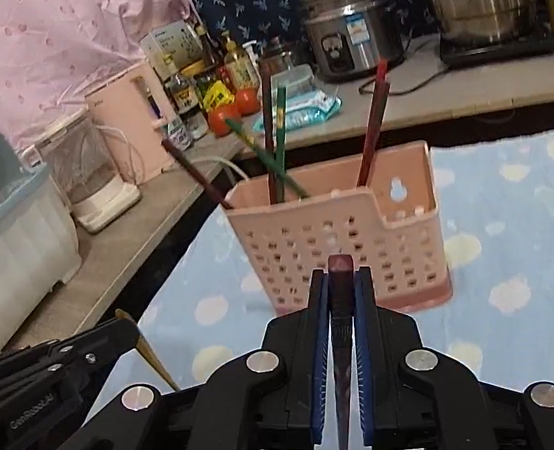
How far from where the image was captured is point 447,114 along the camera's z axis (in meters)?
0.665

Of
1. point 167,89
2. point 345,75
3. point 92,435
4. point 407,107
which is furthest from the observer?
point 167,89

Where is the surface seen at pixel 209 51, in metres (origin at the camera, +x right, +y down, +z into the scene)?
(-0.239, -0.564, 1.246)

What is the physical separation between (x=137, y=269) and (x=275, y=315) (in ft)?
0.897

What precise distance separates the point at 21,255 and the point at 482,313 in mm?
624

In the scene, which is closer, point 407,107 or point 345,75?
point 407,107

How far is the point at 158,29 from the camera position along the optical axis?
4.066 feet

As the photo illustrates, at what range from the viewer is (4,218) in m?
0.510

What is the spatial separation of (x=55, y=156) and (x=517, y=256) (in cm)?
87.7

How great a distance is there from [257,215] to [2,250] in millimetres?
434

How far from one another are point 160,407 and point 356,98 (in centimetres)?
89.9

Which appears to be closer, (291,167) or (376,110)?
(376,110)

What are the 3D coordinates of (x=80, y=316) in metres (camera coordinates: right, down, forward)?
(-0.285, 0.135, 0.524)

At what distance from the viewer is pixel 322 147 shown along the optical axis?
831mm

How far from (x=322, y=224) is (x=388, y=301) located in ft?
0.358

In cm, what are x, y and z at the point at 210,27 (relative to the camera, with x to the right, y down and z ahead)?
(-27.0, -72.4, 137.4)

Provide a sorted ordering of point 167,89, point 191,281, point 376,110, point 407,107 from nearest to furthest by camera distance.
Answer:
point 376,110, point 191,281, point 407,107, point 167,89

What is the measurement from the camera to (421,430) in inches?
2.65

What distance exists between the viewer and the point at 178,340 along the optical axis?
18.62 inches

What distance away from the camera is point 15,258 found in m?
0.530

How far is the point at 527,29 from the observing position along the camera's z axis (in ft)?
2.328

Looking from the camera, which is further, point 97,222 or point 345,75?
point 345,75

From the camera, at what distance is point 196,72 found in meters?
1.264
